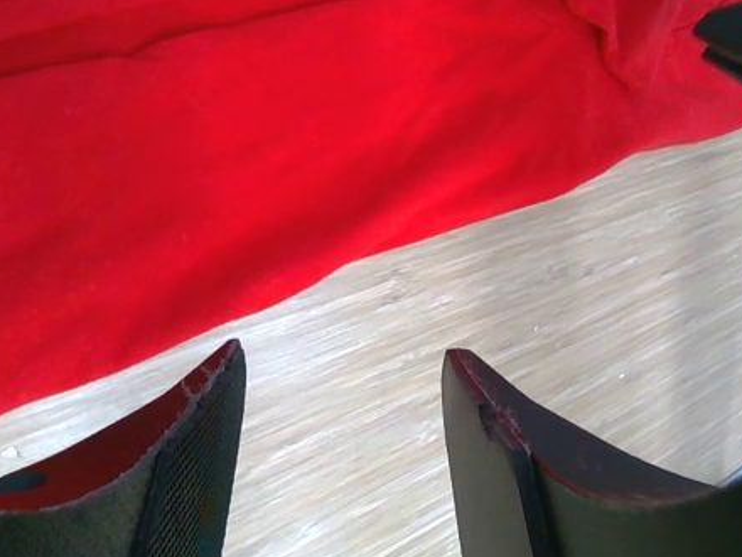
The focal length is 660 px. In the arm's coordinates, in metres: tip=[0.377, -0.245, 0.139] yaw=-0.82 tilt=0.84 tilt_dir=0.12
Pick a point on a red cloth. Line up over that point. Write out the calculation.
Red cloth: at (130, 100)
Where the gripper would land: (179, 261)
Offset right in the image ≈ -0.013 m
Offset up in the image ≈ 0.057 m
Image right, in the arm's axes = (cos(yaw), sin(yaw)) = (cos(-0.82), sin(-0.82)) = (0.682, -0.731)
Image up, in the arm's axes = (-sin(yaw), cos(yaw)) = (0.731, 0.682)
Move = offset right × image right + offset up × image up = -0.013 × (0.682, -0.731) + 0.057 × (0.731, 0.682) = (0.033, 0.048) m
Target = tip + move = (0.377, -0.245) + (0.033, 0.048) = (0.410, -0.197) m
Distance to move = √(0.033² + 0.048²) = 0.058 m
Lined up already (within 0.02 m)? 0.058 ≥ 0.02, so no
